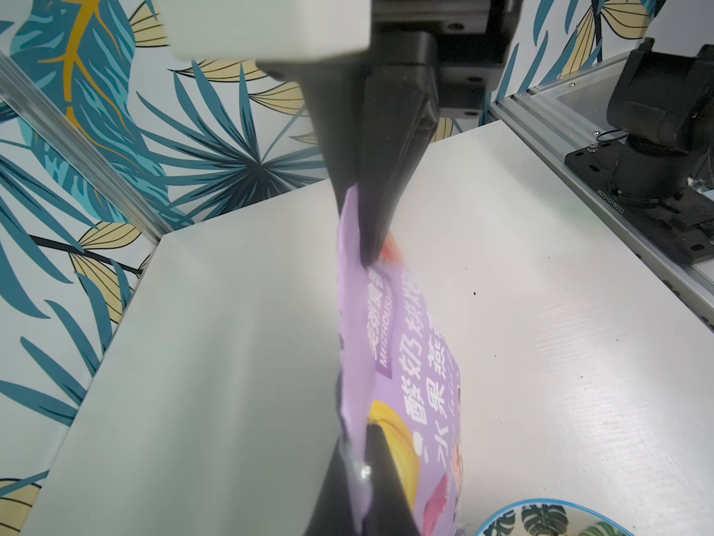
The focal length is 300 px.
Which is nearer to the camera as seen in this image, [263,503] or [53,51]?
[263,503]

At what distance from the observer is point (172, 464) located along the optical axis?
326 mm

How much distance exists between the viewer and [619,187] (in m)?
0.34

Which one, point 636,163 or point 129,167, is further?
point 129,167

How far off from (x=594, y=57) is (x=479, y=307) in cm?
54.6

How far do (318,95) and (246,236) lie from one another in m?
0.47

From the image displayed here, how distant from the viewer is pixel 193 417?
353 millimetres

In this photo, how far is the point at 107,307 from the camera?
20.65 inches

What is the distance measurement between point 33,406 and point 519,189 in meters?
0.70

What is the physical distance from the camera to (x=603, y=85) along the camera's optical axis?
507 millimetres

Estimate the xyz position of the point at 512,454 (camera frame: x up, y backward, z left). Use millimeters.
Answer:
(-141, -243, -127)

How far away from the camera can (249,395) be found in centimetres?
34.8

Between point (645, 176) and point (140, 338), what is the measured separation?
68.5cm

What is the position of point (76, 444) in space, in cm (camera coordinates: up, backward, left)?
(-20.5, -37.9, 35.0)

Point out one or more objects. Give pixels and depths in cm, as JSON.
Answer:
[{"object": "bowl", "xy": [539, 519], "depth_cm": 18.5}]

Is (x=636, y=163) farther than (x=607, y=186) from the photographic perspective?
No

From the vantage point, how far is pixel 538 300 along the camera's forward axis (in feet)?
1.04

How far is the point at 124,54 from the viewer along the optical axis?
46.0 centimetres
